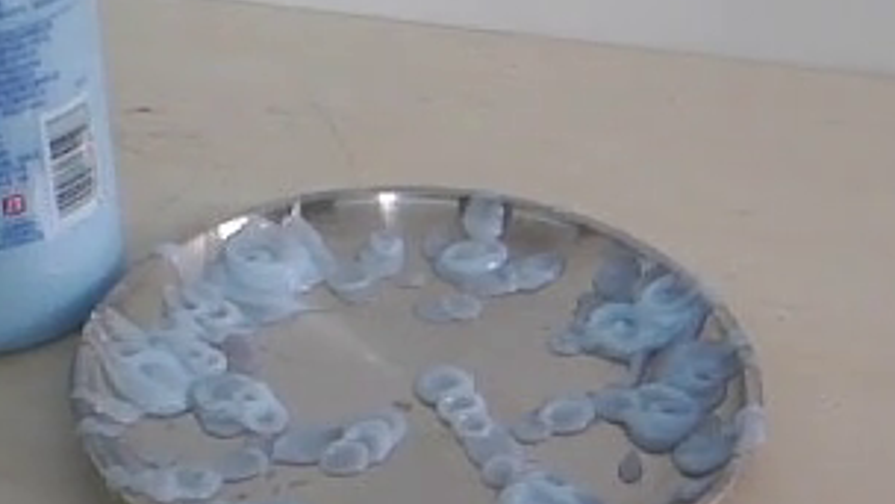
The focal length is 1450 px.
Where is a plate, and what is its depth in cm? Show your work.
Position in the image: (393, 390)
Opposite edges: (72, 394), (761, 394)
Size in the image = 761 − 72 = 689 px
Actual size ≈ 19.9 cm
Distance = focal length × actual size / size in the image = 1450 × 19.9 / 689 = 41.9 cm
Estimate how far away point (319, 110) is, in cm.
60.4
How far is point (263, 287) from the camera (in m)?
0.479
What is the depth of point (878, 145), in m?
0.609
